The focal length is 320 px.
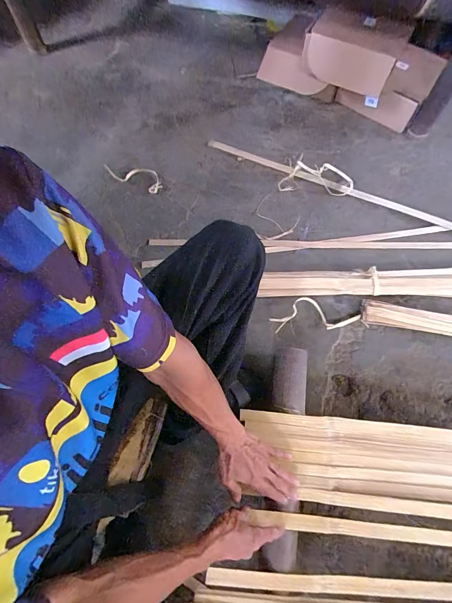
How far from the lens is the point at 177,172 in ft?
3.33

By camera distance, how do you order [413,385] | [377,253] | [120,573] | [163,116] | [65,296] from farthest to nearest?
[163,116]
[377,253]
[413,385]
[120,573]
[65,296]

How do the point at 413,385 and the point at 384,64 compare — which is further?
the point at 384,64

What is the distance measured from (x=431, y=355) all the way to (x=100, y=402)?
2.301 feet

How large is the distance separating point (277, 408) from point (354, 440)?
0.15 m

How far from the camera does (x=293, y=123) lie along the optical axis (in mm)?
1115

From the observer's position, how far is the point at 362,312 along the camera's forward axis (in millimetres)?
754

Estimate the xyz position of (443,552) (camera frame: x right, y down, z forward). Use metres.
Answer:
(0.386, 0.444, 0.574)

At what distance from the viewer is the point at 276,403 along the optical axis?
0.63 m

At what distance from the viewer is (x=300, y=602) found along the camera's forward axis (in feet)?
1.61

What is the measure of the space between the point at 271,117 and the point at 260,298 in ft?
2.38

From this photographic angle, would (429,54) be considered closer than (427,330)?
No

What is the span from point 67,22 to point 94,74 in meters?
0.15

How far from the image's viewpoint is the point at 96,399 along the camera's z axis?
0.35 m

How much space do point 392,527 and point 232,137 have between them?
108.3 cm

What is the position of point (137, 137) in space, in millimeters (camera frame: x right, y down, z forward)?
(-297, -554, 1090)

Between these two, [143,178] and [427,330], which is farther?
[143,178]

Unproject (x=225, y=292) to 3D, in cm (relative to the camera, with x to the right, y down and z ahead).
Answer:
(-0.1, -1.3, 45.8)

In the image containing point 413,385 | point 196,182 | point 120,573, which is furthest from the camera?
point 196,182

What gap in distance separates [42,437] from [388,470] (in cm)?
58.7

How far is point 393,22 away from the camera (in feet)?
2.75

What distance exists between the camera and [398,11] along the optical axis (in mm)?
808

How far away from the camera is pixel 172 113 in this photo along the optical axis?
3.594ft
